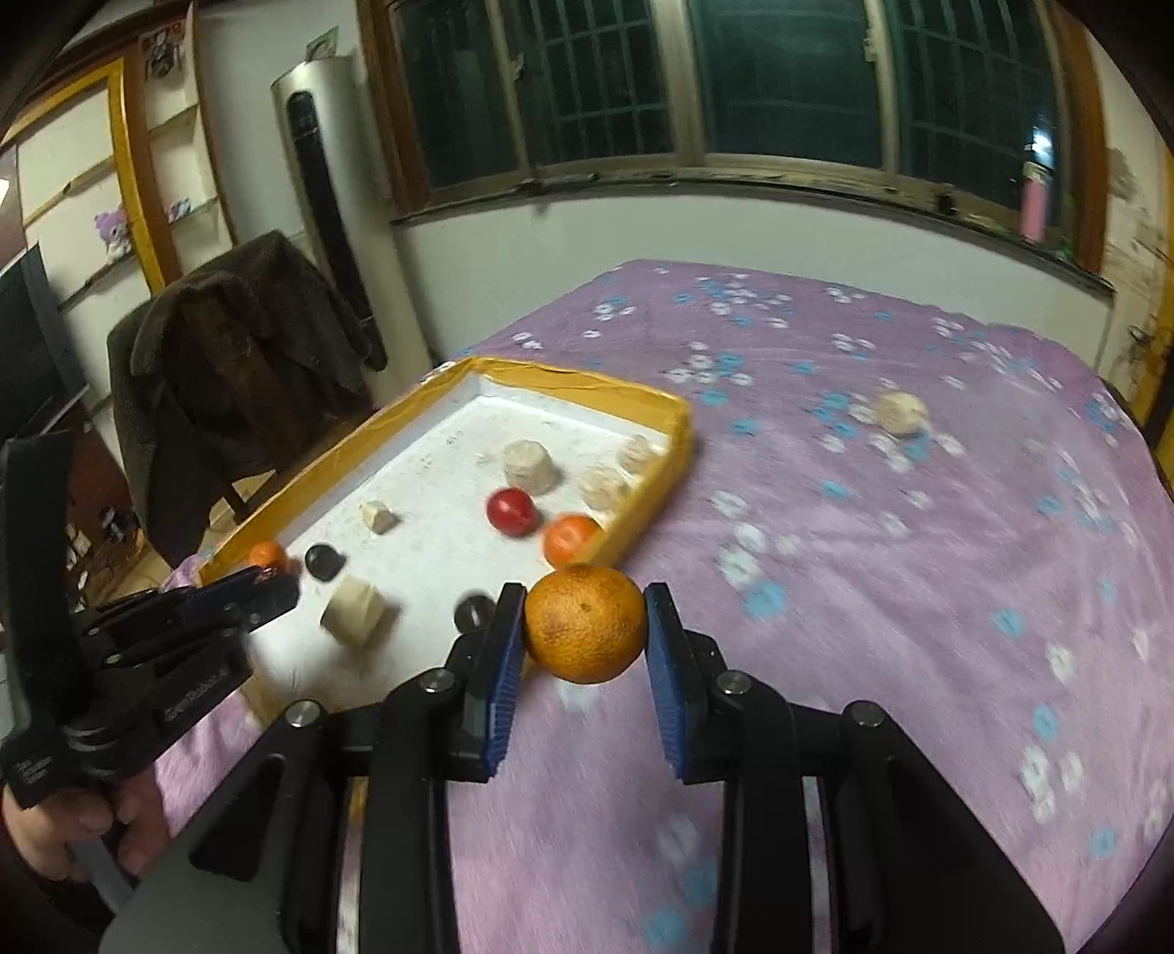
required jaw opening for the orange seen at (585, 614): 27 mm
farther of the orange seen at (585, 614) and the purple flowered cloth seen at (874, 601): The purple flowered cloth
